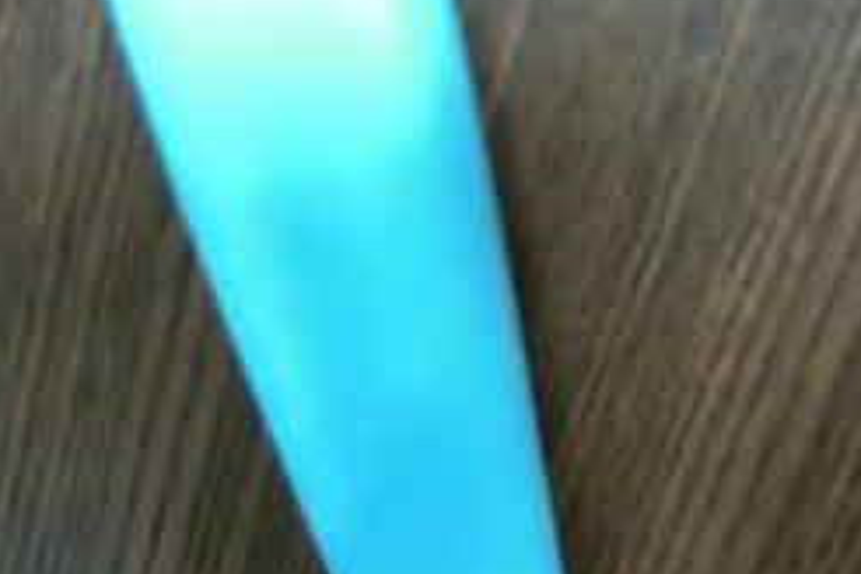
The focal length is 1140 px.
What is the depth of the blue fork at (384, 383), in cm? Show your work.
Real span ≈ 1.9 cm
Edge pixels: (262, 423), (519, 341)
Apparent span = √((519 - 262)² + (423 - 341)²) = 270 px
Distance = focal length × real span / apparent span = 1140 × 1.9 / 270 = 8.0 cm
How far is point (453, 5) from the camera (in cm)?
7.6
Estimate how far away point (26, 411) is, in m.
0.09
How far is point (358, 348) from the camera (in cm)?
7.5
